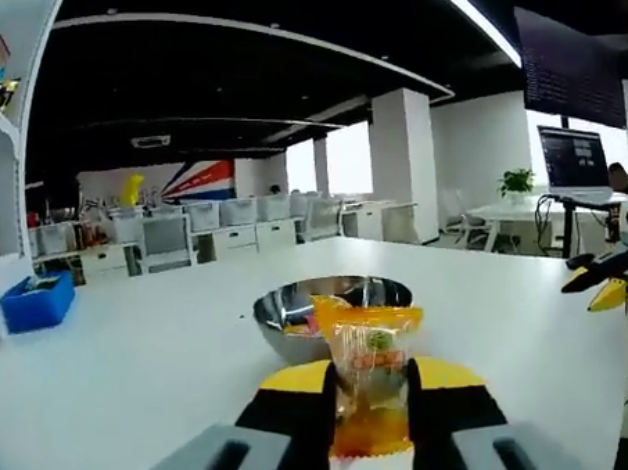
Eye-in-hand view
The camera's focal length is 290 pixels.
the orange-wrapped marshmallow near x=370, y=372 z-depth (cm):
9.5
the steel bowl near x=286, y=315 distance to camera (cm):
38.7
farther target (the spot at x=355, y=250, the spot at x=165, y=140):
spot at x=165, y=140
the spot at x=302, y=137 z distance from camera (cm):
608.0
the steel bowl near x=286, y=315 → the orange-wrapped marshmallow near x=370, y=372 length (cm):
30.4
